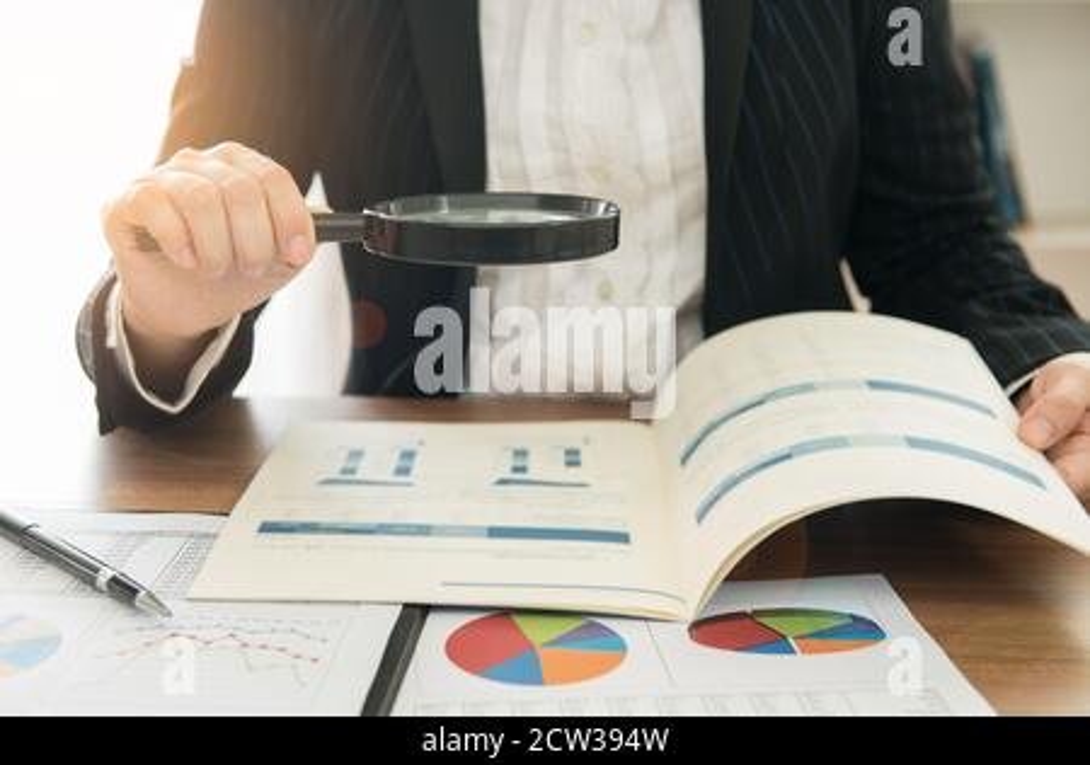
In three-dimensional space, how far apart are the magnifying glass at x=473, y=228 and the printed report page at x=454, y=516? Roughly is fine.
roughly 13 cm
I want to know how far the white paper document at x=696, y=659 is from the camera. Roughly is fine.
roughly 70 cm
